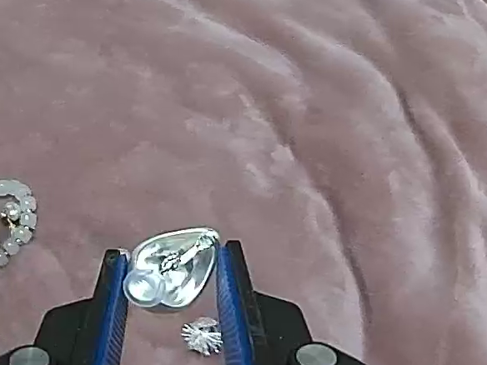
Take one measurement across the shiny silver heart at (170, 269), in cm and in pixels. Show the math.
True span ≈ 2.0 cm
Opposite edges: (161, 309), (179, 230)
Span in the image = sqrt((179 - 161)^2 + (309 - 230)^2) = 81 px
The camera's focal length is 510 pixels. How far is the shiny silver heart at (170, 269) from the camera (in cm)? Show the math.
Depth = focal length * true span / span in the image = 510 * 2.0 / 81 = 12.6 cm
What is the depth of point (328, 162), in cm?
29.6
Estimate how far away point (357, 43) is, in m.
0.352
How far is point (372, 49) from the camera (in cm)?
34.6
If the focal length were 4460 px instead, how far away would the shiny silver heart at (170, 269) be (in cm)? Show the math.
Depth = focal length * true span / span in the image = 4460 * 2.0 / 81 = 110.1 cm
